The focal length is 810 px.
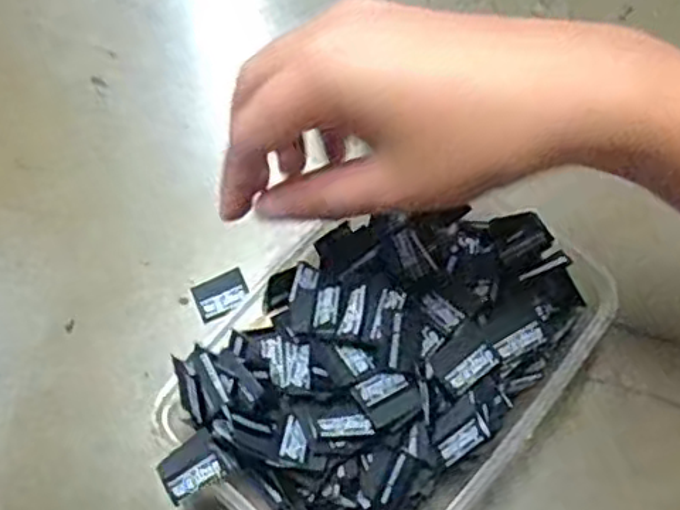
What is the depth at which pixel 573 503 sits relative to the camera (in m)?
0.324

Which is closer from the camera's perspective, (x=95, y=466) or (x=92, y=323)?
(x=95, y=466)

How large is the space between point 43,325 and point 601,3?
1.081 ft

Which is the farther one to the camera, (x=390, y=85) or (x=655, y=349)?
(x=655, y=349)

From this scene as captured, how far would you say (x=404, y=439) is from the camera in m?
0.313

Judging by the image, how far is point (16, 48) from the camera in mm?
436

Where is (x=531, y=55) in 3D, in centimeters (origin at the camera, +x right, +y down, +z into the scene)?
(5.6, -5.8, 23.8)

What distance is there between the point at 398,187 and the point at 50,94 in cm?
24.2

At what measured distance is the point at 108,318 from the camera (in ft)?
1.211

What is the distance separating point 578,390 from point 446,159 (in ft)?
0.495

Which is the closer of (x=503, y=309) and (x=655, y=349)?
(x=503, y=309)

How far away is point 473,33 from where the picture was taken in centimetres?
24.5

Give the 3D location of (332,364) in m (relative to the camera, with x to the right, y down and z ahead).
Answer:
(-0.003, 0.042, 0.304)

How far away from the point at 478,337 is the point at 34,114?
0.837ft

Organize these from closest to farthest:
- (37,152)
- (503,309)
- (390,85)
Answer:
(390,85)
(503,309)
(37,152)

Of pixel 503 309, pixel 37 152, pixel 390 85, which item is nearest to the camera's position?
pixel 390 85

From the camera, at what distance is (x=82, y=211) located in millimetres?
395

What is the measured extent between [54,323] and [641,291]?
0.267m

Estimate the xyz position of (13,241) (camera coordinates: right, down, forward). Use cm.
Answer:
(-15.4, -0.6, 39.0)

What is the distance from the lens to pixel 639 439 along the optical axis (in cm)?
33.6

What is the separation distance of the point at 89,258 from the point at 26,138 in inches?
3.02

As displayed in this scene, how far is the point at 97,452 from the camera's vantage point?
1.105 feet

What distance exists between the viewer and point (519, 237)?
0.326 meters
